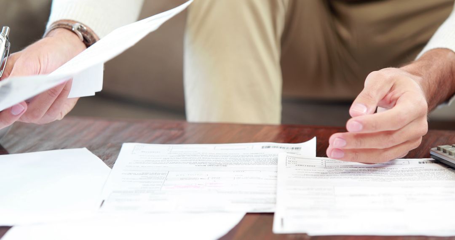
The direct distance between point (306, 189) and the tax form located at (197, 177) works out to 11.5 centimetres.
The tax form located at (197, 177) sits 68.3 centimetres from the camera.
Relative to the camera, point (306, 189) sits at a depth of 64.7 centimetres.
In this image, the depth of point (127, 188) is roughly 66.9 centimetres.
